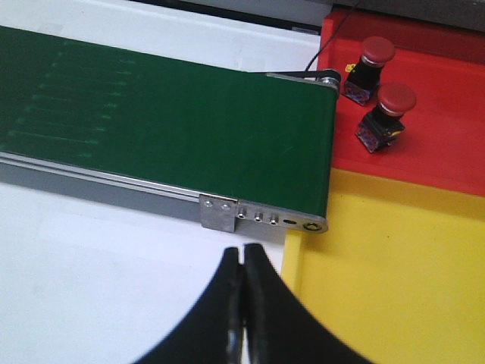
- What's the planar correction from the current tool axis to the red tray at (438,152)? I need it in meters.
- 0.226 m to the right / 0.060 m down
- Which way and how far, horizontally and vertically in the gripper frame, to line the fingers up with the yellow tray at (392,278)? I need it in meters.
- 0.142 m to the right / 0.150 m down
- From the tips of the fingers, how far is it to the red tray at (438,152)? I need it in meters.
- 0.400 m
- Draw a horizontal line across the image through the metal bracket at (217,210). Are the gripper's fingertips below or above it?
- below
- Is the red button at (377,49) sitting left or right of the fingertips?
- right
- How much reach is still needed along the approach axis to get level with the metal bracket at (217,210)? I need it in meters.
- 0.204 m
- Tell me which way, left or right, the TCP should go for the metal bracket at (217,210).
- left
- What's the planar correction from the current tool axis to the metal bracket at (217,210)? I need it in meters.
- 0.024 m to the left / 0.078 m down
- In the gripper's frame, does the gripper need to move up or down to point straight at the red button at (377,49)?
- up
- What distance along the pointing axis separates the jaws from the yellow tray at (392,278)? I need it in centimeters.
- 20.5 cm
